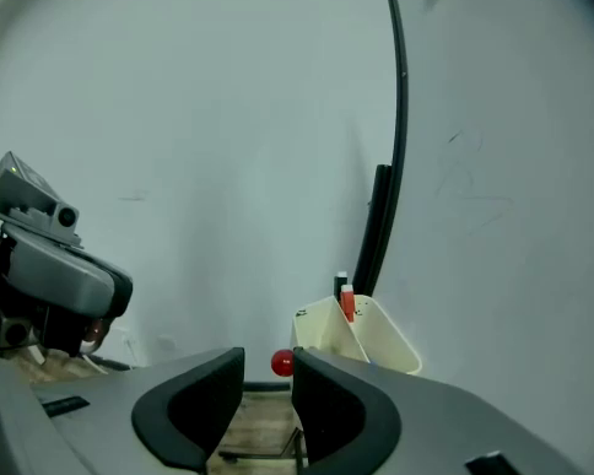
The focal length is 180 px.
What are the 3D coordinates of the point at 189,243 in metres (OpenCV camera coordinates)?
(-0.378, 0.017, 0.588)

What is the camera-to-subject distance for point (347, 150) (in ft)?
2.039

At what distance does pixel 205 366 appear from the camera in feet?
0.212

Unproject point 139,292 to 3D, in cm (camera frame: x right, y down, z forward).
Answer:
(-65.2, 22.2, 58.6)

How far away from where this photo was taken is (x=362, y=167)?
0.646 m

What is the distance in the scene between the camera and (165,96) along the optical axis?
45.1cm

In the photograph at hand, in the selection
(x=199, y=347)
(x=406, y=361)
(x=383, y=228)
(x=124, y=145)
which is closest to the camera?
(x=406, y=361)

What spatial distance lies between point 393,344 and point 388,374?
0.126 meters

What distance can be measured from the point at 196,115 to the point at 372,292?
681 millimetres

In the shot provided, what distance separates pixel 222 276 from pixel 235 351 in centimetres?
60.9

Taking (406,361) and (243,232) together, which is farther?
(243,232)

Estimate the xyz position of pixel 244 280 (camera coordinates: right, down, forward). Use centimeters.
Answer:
(-19.4, 16.1, 66.2)

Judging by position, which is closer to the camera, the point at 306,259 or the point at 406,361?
the point at 406,361

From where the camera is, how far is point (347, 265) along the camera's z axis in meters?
0.727

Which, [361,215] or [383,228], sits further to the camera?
[361,215]

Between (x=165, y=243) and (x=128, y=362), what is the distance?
839 millimetres

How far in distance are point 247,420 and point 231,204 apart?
1090 mm

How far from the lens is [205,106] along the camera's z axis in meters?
0.495

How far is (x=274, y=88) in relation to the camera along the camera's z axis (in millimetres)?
526

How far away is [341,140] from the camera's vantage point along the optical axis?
0.610 m

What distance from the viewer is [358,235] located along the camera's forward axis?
70.5cm

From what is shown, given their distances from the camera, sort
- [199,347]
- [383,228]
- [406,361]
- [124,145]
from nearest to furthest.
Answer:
[406,361], [383,228], [124,145], [199,347]

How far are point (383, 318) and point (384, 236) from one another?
0.098 meters
